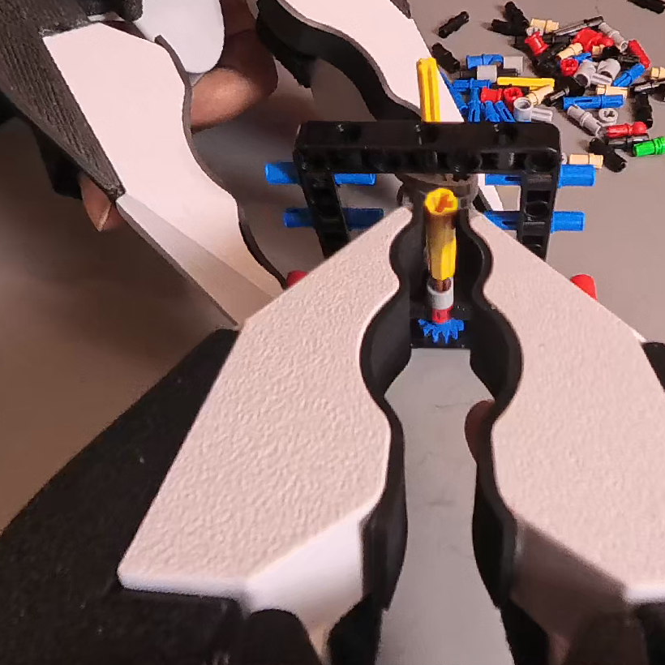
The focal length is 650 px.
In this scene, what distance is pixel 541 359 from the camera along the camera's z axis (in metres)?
0.088

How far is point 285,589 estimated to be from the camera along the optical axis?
0.069 meters

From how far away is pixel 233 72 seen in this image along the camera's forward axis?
8.59 inches

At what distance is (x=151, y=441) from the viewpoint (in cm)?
8.5

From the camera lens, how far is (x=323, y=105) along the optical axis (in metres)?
0.227

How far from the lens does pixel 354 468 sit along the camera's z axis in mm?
78

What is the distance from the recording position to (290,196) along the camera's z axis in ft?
0.802

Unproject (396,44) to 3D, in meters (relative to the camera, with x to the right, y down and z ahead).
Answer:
(0.019, -0.083, 0.179)

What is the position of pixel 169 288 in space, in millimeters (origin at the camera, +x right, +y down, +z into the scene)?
(-52, -17, 235)

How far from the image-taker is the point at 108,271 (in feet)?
0.798

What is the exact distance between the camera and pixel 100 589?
2.77 inches

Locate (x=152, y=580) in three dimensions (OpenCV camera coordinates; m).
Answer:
(-0.016, 0.023, 0.071)
